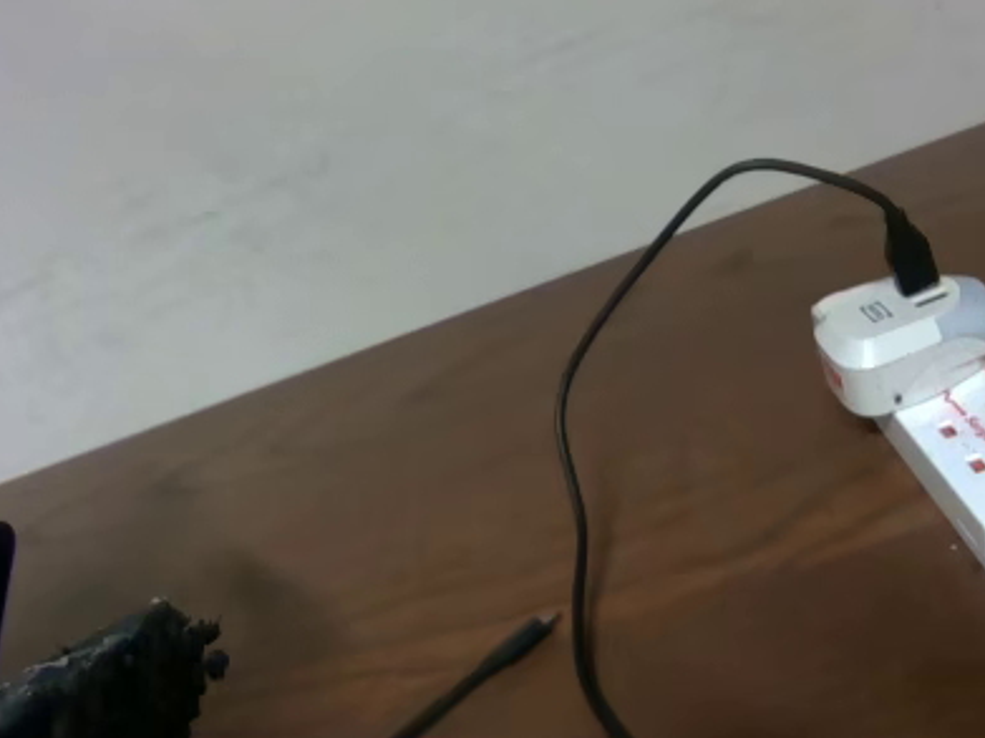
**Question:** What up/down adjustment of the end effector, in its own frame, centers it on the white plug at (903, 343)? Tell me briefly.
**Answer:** It's 53 mm down in the gripper's frame.

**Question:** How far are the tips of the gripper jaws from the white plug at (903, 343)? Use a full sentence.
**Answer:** From the fingertips, the distance to the white plug at (903, 343) comes to 274 mm.

